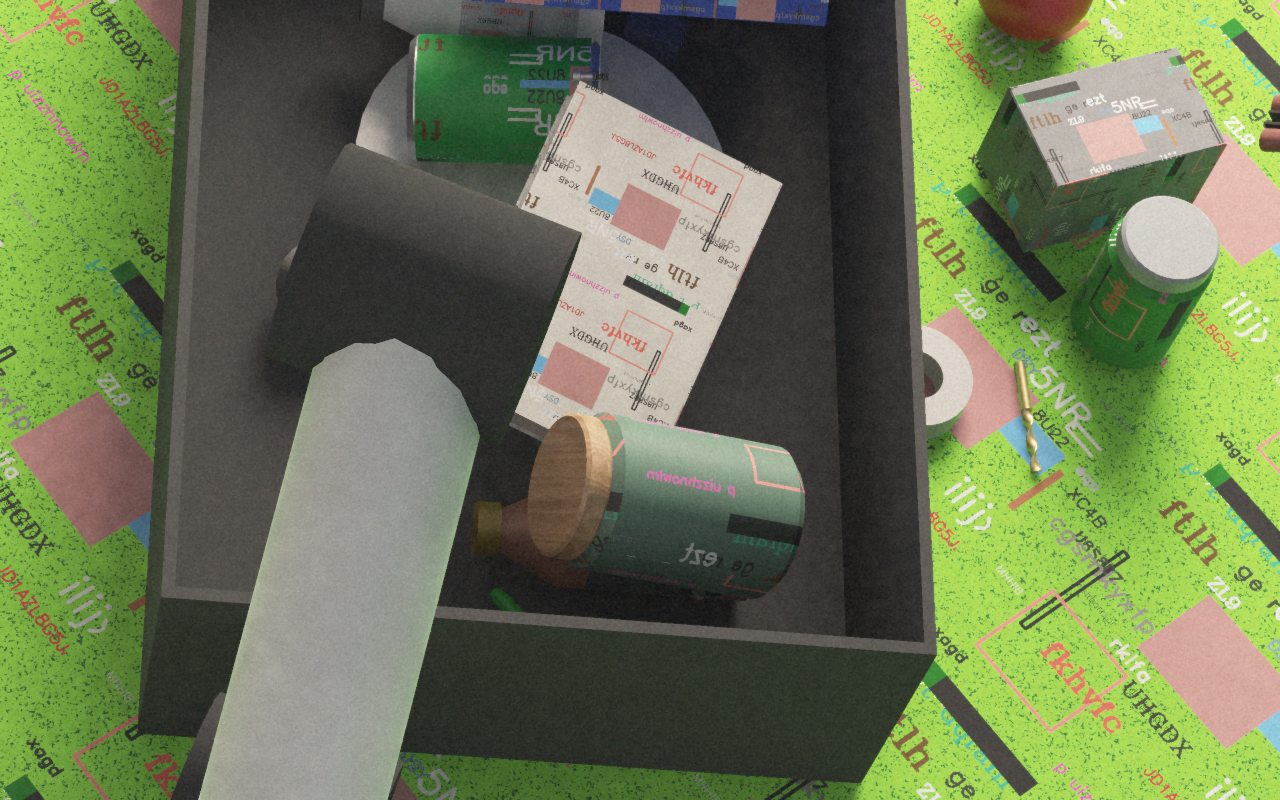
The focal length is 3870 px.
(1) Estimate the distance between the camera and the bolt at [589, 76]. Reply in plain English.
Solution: The range from the camera to the bolt at [589, 76] is 7.2 feet.
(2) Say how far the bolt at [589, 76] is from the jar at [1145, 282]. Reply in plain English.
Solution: distance from the bolt at [589, 76] to the jar at [1145, 282] is roughly 1.1 feet
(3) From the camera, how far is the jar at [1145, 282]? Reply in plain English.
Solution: The jar at [1145, 282] lies at roughly 7.3 feet from the camera.
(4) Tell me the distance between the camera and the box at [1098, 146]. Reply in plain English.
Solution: The depth of the box at [1098, 146] is 7.5 feet.
